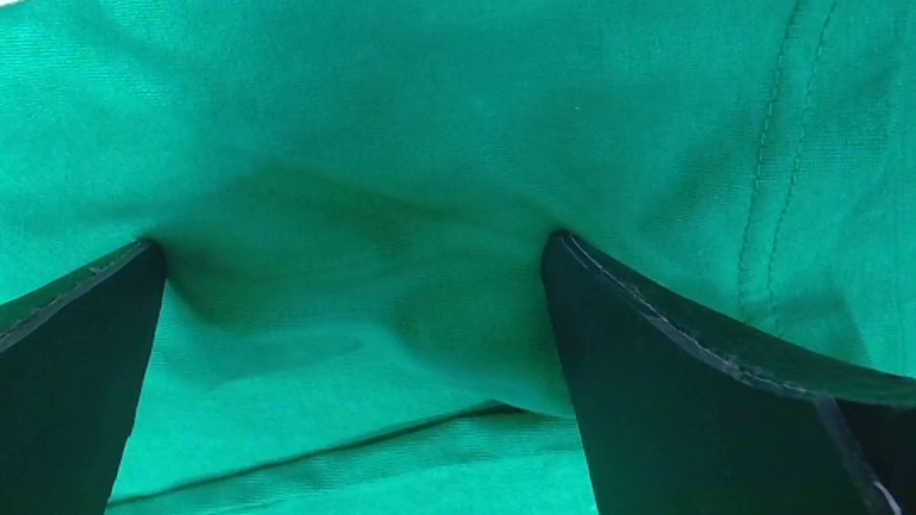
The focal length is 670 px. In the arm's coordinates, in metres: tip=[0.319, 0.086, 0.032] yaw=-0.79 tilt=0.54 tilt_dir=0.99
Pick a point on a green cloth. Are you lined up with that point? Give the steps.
Green cloth: pixel (641, 48)
Where the gripper would land: (353, 252)
Gap right in the picture ≈ 0.056 m
Gap up in the picture ≈ 0.047 m
Picture right, in the arm's axes = (cos(yaw), sin(yaw)) = (cos(-0.79), sin(-0.79)) = (0.704, -0.710)
Picture up, in the arm's axes = (-sin(yaw), cos(yaw)) = (0.710, 0.704)
Move = gap right · picture right + gap up · picture up = 0.056 · (0.704, -0.710) + 0.047 · (0.710, 0.704) = (0.073, -0.007) m
Goal = tip + move = (0.319, 0.086) + (0.073, -0.007) = (0.392, 0.079) m
Length of the move = √(0.073² + (-0.007)²) = 0.073 m
Lined up (within 0.02 m)? 0.073 ≥ 0.02, so no
